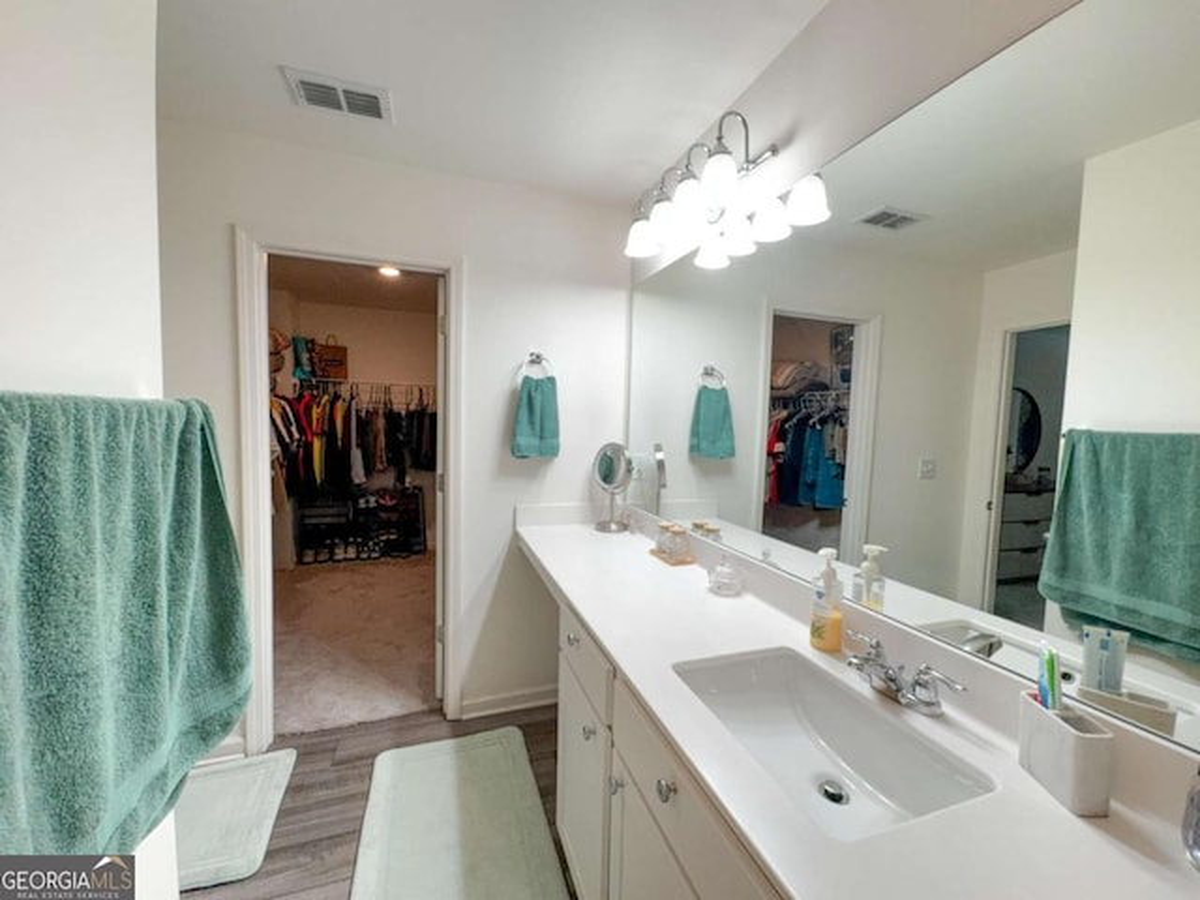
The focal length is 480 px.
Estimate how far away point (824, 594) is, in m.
1.132
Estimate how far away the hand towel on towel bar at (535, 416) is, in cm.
220.3
